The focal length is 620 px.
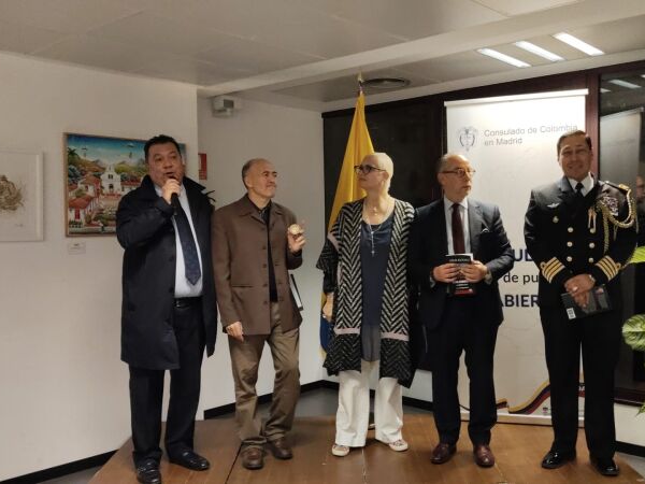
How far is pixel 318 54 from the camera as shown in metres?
3.84

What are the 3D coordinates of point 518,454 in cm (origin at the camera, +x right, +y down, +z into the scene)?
(110, 119, 350)

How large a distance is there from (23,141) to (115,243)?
88 cm

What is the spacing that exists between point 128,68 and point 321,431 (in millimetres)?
2651

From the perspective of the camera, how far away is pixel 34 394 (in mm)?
3825

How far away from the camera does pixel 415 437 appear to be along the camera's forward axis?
3.78m

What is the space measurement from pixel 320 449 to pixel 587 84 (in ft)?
10.1

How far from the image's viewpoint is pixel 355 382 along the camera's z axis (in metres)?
3.44

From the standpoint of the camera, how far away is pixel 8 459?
3718 mm

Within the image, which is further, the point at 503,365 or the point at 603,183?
the point at 503,365

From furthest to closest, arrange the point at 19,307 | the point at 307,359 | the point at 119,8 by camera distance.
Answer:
the point at 307,359 → the point at 19,307 → the point at 119,8

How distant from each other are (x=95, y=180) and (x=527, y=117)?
2885 mm

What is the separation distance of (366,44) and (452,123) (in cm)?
101

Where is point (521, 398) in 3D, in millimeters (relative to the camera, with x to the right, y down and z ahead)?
(1343, 1054, 4214)

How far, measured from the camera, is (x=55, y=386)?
3.91 metres

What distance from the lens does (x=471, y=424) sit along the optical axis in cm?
331

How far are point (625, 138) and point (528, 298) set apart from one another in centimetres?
130

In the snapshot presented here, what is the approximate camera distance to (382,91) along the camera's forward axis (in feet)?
17.9

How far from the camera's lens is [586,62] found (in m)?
4.40

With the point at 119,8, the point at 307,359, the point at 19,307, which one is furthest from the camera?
the point at 307,359

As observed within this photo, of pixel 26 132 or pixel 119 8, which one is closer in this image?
pixel 119 8

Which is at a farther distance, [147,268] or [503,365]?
[503,365]

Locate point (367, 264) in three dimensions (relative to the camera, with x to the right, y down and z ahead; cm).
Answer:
(24, 12, 335)
